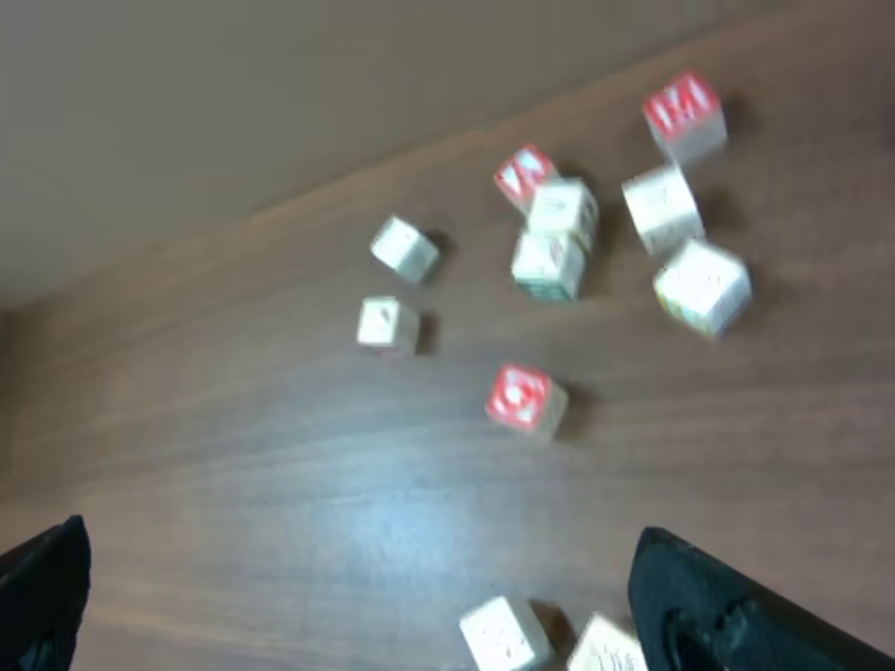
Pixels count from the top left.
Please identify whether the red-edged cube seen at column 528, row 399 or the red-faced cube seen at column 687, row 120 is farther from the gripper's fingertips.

red-faced cube

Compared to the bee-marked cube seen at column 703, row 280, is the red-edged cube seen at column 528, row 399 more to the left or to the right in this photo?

left

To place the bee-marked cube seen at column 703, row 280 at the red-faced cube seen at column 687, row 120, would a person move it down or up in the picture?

up

